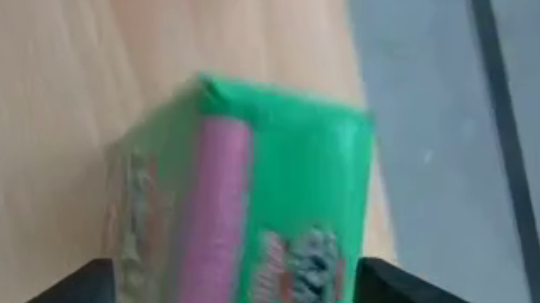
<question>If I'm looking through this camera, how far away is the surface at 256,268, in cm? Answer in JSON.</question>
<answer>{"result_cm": 10.9}</answer>
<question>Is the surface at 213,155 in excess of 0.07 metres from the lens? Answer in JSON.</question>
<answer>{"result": true}</answer>
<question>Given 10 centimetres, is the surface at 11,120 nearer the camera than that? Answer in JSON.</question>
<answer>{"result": false}</answer>
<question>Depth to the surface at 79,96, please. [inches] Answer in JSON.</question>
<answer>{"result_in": 8.6}</answer>
